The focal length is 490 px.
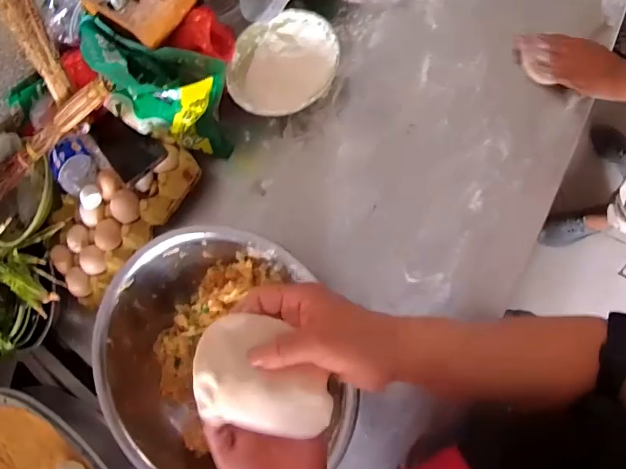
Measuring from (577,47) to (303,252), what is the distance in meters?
0.497

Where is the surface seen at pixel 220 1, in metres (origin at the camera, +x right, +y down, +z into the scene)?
(-0.169, -0.362, 0.721)

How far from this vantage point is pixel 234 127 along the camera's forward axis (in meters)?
0.752

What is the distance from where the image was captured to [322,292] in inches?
14.34

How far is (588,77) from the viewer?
56.4cm

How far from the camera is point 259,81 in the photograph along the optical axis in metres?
0.705

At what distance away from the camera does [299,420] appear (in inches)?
13.78

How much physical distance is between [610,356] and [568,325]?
0.134 ft

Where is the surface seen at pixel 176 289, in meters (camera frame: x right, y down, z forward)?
(-0.205, 0.085, 0.701)

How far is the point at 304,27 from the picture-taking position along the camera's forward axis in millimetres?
701

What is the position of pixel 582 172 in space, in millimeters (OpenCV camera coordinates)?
(779, -168, 1261)

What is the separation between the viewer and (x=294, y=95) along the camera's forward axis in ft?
2.189

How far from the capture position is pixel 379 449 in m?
0.608

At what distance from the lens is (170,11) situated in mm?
595
